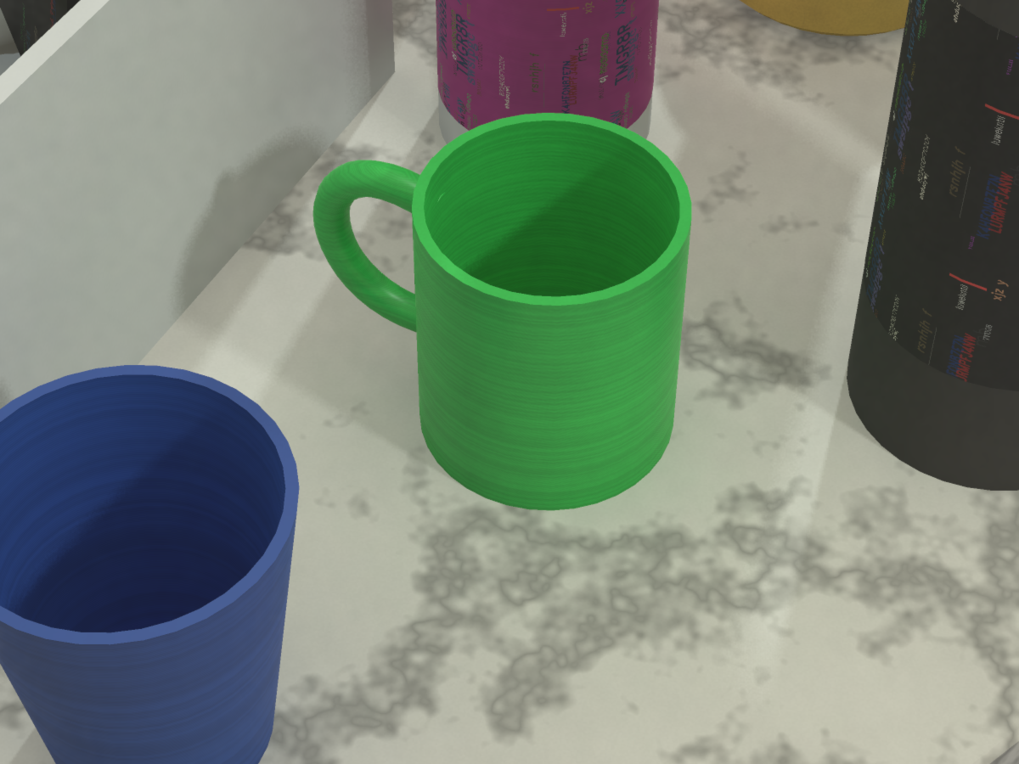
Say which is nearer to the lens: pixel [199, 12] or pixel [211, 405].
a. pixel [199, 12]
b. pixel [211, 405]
b
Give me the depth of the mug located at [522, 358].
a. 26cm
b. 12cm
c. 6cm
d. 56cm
d
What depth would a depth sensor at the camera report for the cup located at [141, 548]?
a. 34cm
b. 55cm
b
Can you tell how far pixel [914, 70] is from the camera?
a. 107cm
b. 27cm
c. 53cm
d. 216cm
c
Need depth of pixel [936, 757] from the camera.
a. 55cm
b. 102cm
a
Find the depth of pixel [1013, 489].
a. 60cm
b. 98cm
a
